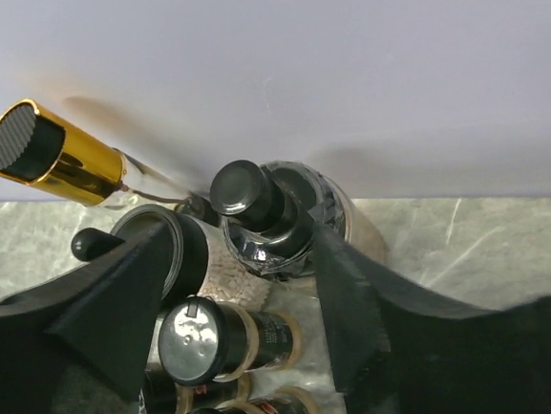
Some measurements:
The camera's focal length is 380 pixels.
Edge to edge, how wide is the jar at (210,340)? Tell me briefly. Somewhere near 4 centimeters.
I want to know how far the jar at (210,340) is from the camera. Tell me briefly. It's 17 centimeters away.
